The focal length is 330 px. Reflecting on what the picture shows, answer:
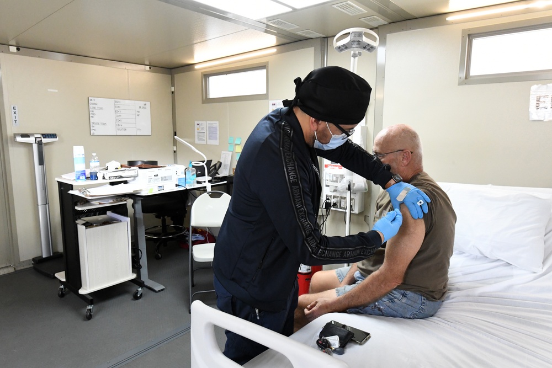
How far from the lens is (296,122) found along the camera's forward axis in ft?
3.71

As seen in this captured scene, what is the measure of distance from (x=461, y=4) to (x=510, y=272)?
65.1 inches

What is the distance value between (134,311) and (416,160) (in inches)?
92.1

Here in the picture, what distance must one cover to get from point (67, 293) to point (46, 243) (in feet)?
3.20

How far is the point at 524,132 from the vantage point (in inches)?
81.7

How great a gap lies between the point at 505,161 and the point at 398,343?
1578mm

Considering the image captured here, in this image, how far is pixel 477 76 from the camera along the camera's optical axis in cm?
224

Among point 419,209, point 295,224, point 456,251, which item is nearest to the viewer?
point 295,224

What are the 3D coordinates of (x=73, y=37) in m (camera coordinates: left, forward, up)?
(1.80, 2.92, 1.31)

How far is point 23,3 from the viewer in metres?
2.10

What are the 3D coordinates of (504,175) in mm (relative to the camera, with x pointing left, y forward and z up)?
(-1506, 2162, 58)

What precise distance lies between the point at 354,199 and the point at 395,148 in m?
1.19

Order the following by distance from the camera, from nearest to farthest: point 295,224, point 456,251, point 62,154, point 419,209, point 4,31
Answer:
point 295,224 < point 419,209 < point 456,251 < point 4,31 < point 62,154

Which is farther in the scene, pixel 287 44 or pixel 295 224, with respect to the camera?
pixel 287 44

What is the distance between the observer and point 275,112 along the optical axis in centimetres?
117

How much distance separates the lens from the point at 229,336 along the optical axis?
1200 millimetres

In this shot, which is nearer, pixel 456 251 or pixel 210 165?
pixel 456 251

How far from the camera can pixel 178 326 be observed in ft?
7.81

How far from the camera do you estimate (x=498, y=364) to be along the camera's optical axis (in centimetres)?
115

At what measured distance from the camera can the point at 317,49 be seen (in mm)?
2930

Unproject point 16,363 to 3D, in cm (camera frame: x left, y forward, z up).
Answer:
(157, 199, -109)

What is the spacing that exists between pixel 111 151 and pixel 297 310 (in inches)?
131

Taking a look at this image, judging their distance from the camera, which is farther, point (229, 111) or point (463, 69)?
point (229, 111)
